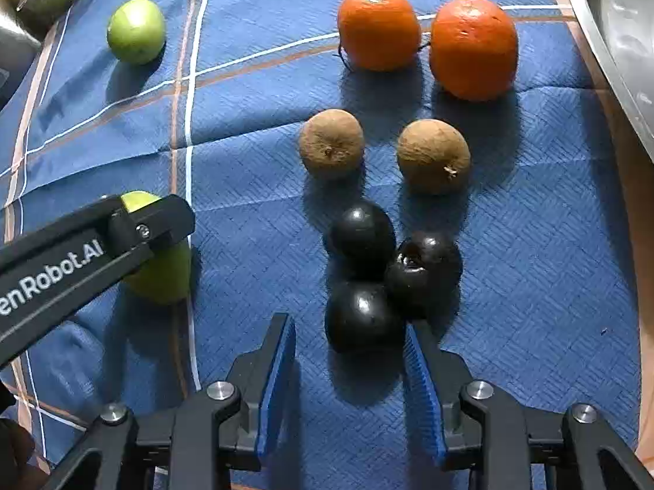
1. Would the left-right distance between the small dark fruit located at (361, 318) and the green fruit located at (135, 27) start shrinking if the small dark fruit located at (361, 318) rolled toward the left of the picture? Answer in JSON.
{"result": "yes"}
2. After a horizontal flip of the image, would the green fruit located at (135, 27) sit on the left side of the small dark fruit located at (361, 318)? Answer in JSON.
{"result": "no"}
